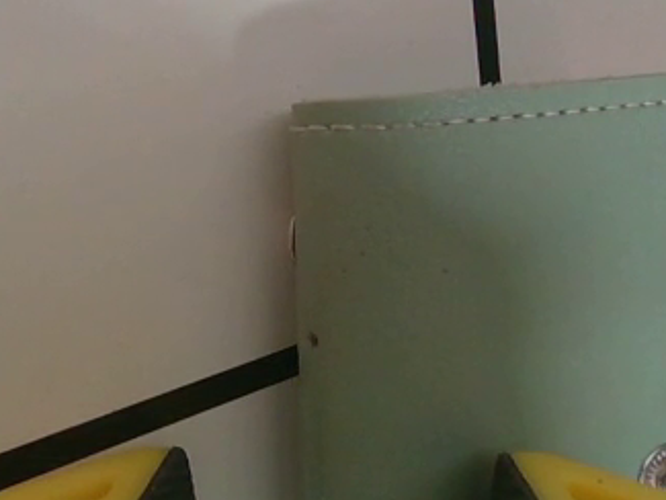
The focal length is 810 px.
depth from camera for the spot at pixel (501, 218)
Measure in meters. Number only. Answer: 0.090
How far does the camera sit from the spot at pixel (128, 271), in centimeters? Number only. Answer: 8.9
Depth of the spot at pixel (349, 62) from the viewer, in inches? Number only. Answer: 3.9
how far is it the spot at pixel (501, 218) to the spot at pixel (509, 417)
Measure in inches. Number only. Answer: 0.9
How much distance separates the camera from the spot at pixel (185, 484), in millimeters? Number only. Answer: 95
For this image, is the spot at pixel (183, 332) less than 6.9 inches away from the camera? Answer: Yes.
